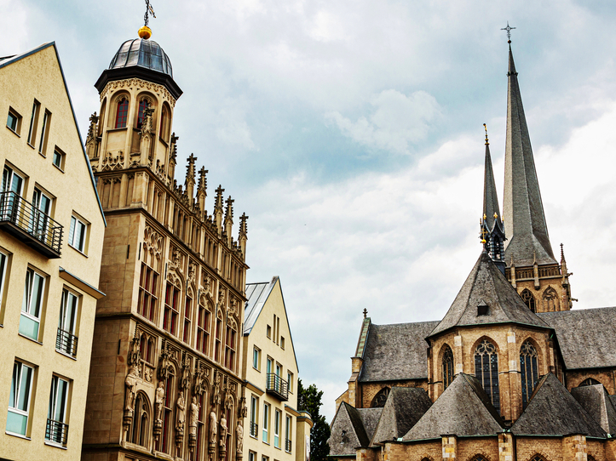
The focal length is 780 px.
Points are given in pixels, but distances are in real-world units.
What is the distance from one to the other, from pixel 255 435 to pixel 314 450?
505 inches

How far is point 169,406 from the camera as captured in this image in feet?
86.1

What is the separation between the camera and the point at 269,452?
35516mm

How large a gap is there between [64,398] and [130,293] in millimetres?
4354

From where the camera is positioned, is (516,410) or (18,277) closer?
(18,277)

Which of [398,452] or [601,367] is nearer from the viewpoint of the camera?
[398,452]

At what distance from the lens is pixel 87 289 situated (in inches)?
872

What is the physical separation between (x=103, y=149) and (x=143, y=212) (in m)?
3.75

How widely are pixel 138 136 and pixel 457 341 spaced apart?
112ft

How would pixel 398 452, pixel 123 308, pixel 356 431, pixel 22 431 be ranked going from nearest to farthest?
pixel 22 431
pixel 123 308
pixel 398 452
pixel 356 431

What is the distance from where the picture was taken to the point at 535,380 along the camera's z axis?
5428 cm

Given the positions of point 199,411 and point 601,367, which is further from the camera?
point 601,367

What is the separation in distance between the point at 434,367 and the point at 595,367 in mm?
18223

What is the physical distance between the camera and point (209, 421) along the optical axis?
95.0 feet

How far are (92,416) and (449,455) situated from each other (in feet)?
96.4

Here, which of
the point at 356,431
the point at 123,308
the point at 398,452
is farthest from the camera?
the point at 356,431

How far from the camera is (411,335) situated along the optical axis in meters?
74.9

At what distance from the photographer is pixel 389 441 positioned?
163 feet

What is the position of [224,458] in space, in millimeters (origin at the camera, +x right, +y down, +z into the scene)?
(-3249, 8874, 30215)

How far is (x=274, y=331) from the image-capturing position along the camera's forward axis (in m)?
38.0

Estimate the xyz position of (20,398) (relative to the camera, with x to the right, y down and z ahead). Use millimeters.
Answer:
(-6964, 4084, 18956)

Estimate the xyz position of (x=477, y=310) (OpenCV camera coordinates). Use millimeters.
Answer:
(12422, 5837, 56497)

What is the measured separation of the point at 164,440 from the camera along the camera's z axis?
1015 inches
